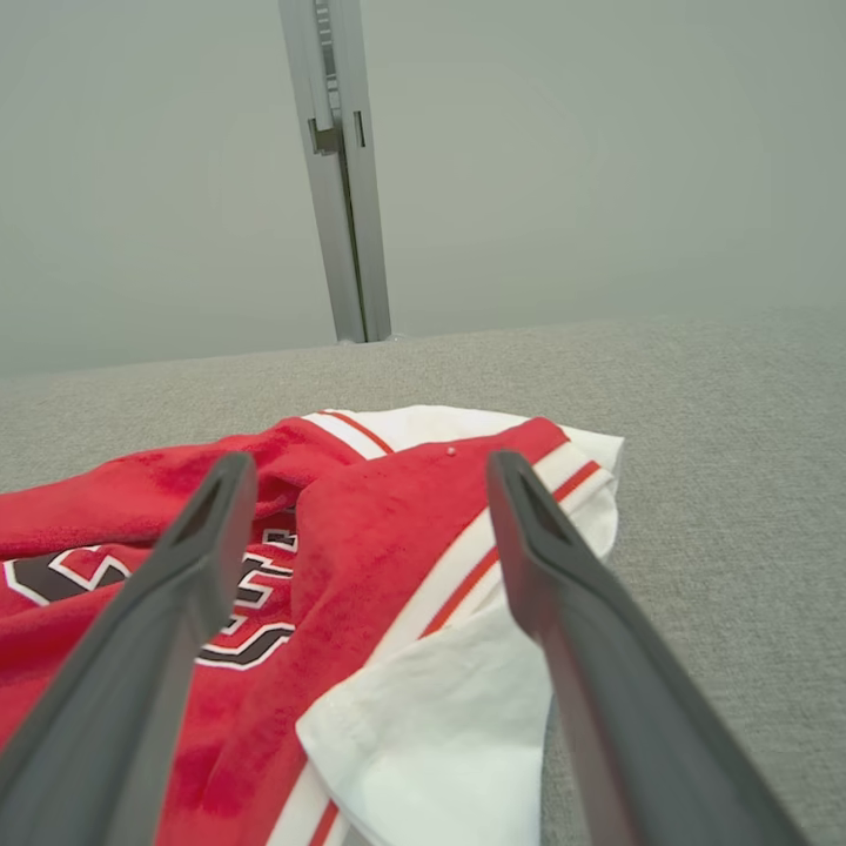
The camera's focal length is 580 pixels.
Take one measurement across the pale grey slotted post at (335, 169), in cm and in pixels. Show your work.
Physical size ~ 7.4 cm
Edge pixels: (309, 172), (374, 165)
Size in pixels = sqrt((374 - 309)**2 + (172 - 165)**2) = 65 px
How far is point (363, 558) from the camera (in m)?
0.18
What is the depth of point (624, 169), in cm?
61.9
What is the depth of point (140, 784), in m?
0.06
